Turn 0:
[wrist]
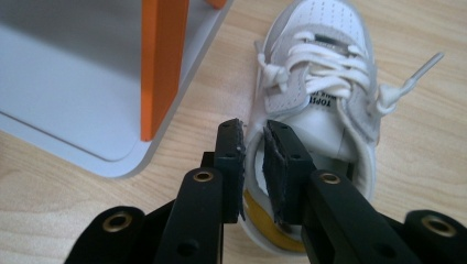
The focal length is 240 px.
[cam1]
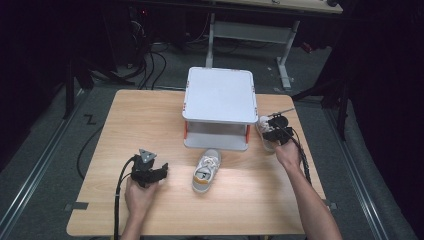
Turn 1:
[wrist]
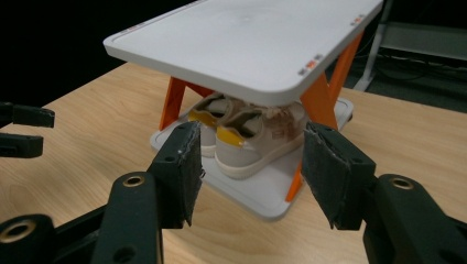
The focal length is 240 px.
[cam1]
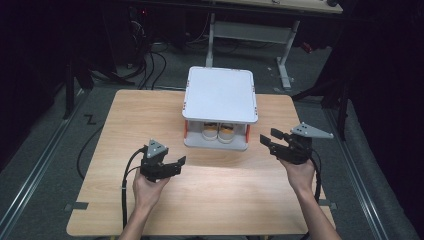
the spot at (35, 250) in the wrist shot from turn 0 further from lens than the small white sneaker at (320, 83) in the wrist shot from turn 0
yes
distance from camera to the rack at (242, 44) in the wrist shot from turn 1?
approximately 9.0 inches
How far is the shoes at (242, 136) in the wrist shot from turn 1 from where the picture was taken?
approximately 10.9 inches
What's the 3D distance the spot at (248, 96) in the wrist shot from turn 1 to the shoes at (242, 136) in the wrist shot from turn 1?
approximately 4.4 inches
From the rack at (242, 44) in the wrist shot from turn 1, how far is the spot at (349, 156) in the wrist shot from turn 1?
approximately 7.2 inches
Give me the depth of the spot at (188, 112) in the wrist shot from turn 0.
approximately 6.5 inches
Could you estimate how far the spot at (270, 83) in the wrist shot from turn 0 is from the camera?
approximately 4.4 inches
